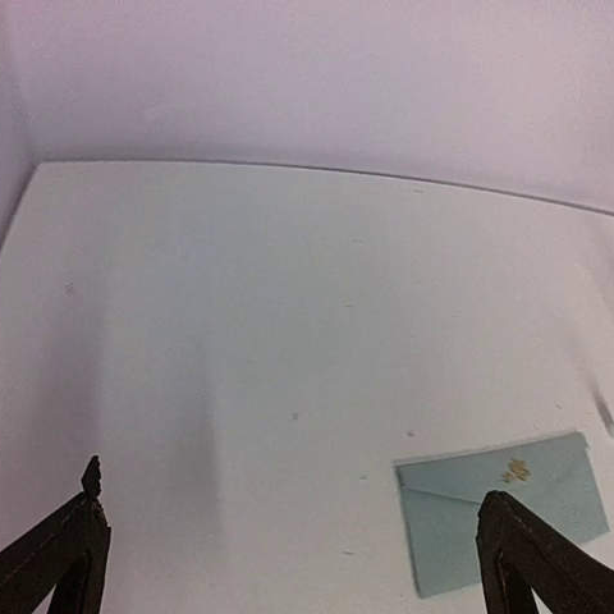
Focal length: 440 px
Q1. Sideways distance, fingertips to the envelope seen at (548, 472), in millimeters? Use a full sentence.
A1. The side offset from the fingertips to the envelope seen at (548, 472) works out to 238 millimeters right.

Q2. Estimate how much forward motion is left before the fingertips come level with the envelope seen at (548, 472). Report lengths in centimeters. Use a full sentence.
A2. Counting only the direction the gripper points, the envelope seen at (548, 472) is ahead of the jaw tips by 18.0 centimeters.

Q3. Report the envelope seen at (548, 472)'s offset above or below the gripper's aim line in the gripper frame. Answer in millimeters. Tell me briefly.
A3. The gripper should go 207 millimeters down.

